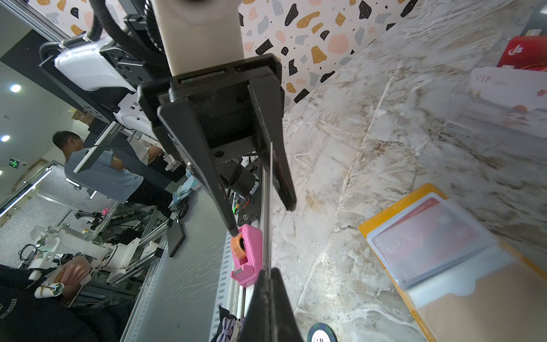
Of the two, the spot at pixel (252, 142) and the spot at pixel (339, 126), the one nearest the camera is the spot at pixel (252, 142).
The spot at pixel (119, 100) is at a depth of 374 mm.
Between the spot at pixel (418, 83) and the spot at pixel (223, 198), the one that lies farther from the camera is the spot at pixel (418, 83).
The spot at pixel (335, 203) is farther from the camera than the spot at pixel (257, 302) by 253 mm.
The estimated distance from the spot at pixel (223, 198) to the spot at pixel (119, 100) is 406 mm.
